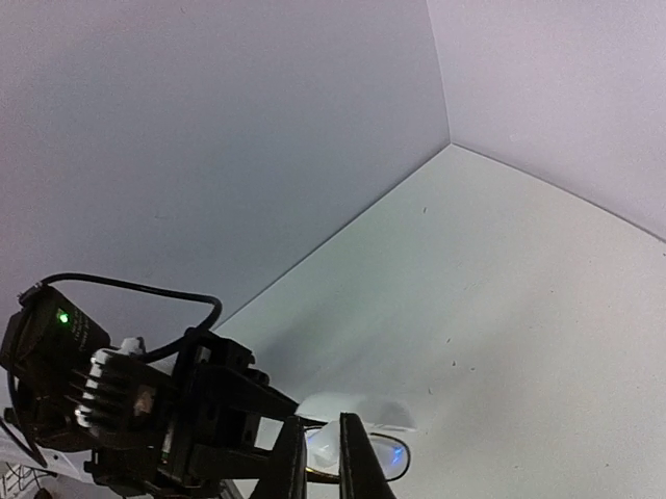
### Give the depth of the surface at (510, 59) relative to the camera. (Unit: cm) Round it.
roughly 48 centimeters

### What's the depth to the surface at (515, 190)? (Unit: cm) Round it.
roughly 59 centimeters

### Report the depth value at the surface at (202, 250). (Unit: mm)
roughly 505 millimeters

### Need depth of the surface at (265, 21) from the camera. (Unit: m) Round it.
roughly 0.40 meters

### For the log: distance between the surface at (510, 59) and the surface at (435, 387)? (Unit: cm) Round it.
roughly 52 centimeters

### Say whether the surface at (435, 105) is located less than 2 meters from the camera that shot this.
yes

